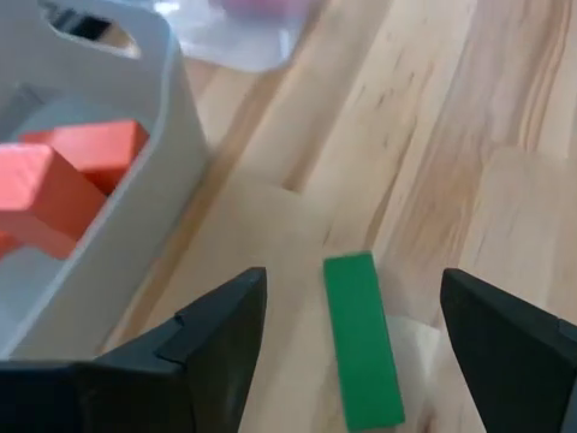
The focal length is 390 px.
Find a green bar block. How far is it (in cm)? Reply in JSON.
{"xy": [362, 339], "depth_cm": 16.8}
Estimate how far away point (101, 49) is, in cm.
19.9
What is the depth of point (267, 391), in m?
0.172
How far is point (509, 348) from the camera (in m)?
0.077
